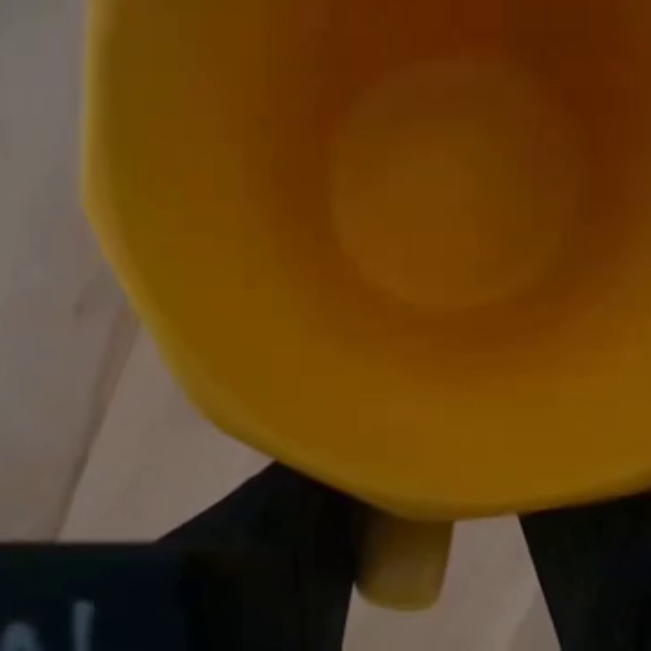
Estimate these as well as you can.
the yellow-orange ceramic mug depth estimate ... 11.9 centimetres
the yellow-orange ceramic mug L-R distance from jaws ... right: 1.2 centimetres
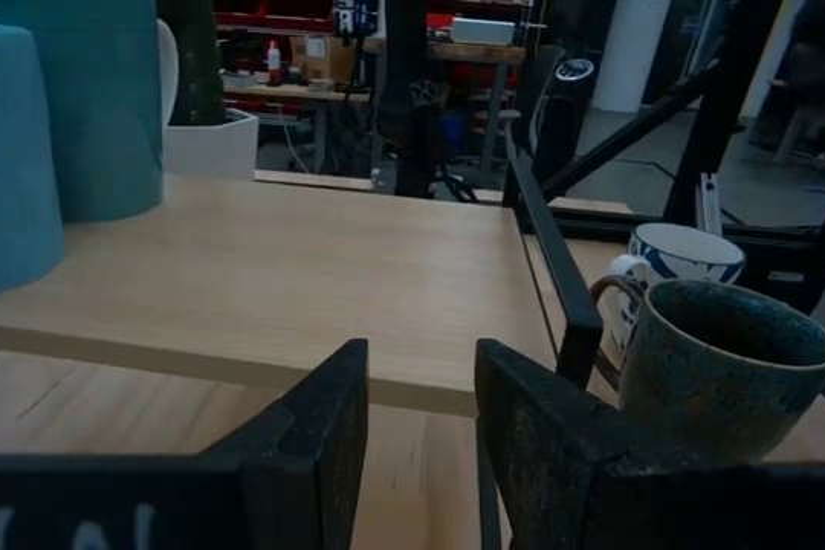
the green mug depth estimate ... 25.8 centimetres
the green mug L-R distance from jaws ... right: 17.1 centimetres
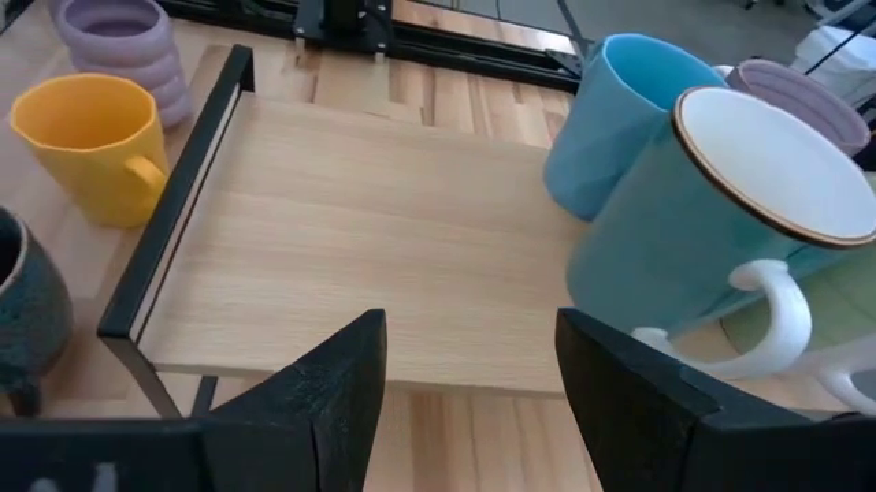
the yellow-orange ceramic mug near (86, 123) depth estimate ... 35.3 centimetres
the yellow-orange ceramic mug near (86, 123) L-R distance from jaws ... left: 29.1 centimetres
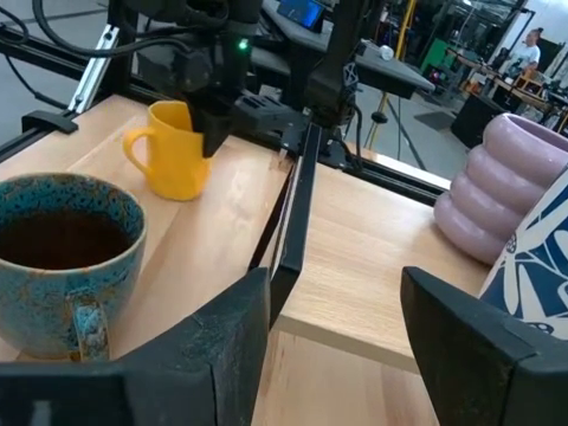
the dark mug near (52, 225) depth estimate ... 28.0 centimetres
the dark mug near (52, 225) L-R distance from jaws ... left: 19.4 centimetres
